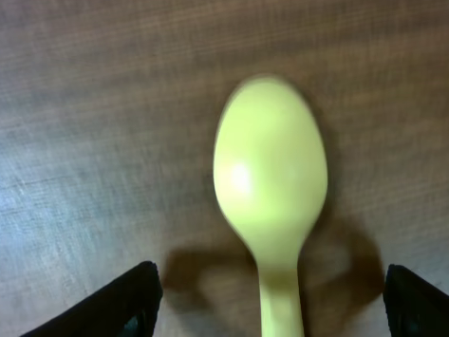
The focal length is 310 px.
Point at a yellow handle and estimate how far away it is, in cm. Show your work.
Location: (279, 290)
Endpoints: (261, 304), (299, 302)
Span in pixels = √((299 - 261)² + (304 - 302)²) = 38 px
Real span ≈ 1.2 cm
Depth = focal length · real span / span in pixels = 310 · 1.2 / 38 = 9.8 cm
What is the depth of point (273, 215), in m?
0.089
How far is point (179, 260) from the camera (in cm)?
10.1
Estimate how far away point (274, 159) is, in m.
0.088
